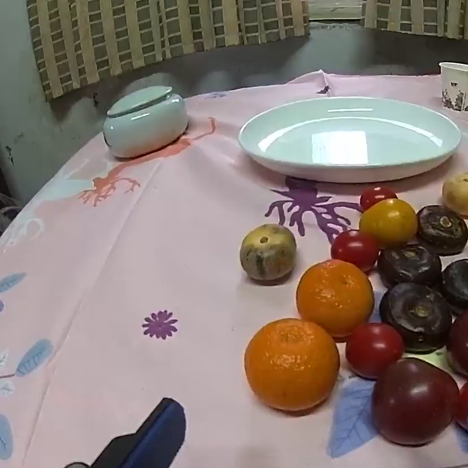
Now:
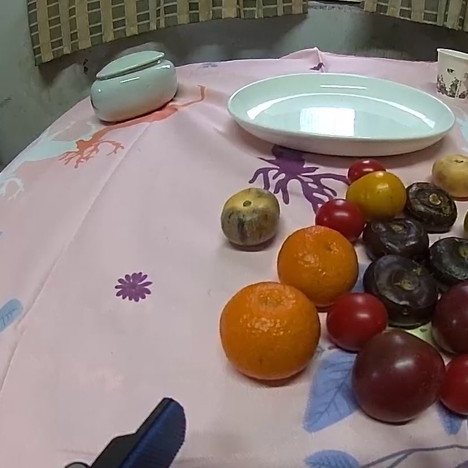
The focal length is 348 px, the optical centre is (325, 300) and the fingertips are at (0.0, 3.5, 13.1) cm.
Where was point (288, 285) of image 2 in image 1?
[307, 320]
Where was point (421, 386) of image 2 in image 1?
[435, 410]
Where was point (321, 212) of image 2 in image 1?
[336, 244]
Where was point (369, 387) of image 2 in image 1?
[387, 413]
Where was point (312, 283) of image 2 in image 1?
[330, 317]
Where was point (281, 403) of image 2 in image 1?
[305, 431]
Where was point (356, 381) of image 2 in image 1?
[375, 407]
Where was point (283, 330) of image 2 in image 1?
[304, 365]
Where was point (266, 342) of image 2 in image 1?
[289, 376]
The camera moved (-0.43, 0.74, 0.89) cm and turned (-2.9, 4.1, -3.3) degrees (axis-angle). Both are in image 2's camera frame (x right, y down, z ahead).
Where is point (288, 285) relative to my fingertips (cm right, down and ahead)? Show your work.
In image 1: (307, 320)
Lens distortion: small
With the camera's turn undone = (307, 320) rotated by (2.9, -4.1, 3.3) degrees = (281, 301)
Disparity in y = 301 - 285 = 16 px
Pixels from centre = 301 - 300 = 1 px
Depth = (focal length × move down - pixels from centre × move ahead) / disparity = (348 × 0.74 - 1 × 0.89) / 16 = (257.52 - 0.89) / 16 = 256.63 / 16 = 16.0 cm
Right of the camera = (x - centre x) × depth / focal length = (288 - 325) × 16.0 / 348 = -1.7 cm
Down from the camera = (y - centre y) × depth / focal length = (285 - 300) × 16.0 / 348 = -0.7 cm
From the fingertips = (right, down, depth) - fingertips = (-1.7, -0.7, 16.0) - (0.0, 3.5, 13.1) = (-1.7, -4.2, 2.9) cm
Between the fingers? no
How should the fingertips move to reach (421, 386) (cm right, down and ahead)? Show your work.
In image 1: (435, 410)
Lens distortion: too large to triangulate
Depth ≈ 13.3 cm
Right of the camera ≈ 3.8 cm
Down from the camera ≈ 3.4 cm
From the fingertips = (right, down, depth) - fingertips = (3.8, 3.4, 13.3) - (0.0, 3.5, 13.1) = (3.8, -0.1, 0.2) cm
Between the fingers? maybe
